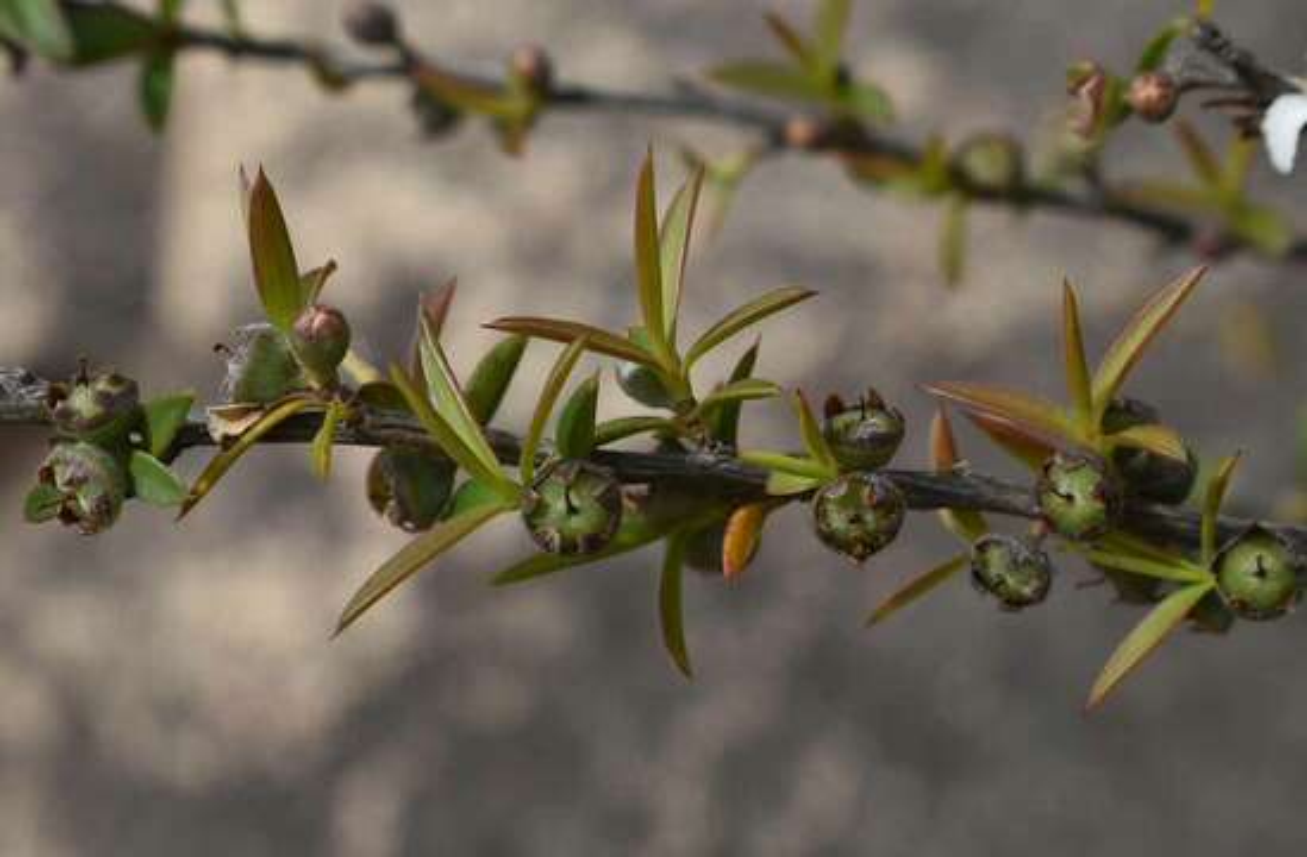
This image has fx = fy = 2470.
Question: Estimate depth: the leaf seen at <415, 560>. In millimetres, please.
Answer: 157 mm

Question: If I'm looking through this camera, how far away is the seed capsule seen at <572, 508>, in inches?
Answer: 6.1 in

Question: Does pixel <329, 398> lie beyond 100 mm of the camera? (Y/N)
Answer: Y

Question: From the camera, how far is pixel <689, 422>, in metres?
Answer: 0.165 m

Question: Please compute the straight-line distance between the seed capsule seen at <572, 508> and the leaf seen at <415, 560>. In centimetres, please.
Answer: 1.1 cm

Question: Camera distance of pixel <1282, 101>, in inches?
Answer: 6.9 in

